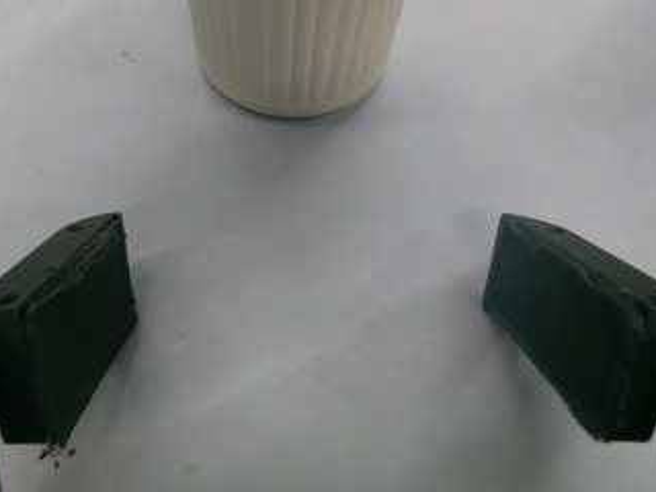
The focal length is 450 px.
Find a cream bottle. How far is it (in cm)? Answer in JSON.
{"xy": [298, 56], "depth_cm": 10.5}
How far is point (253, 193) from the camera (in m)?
0.12
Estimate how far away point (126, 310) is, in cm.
9.5
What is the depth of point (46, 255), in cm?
7.4
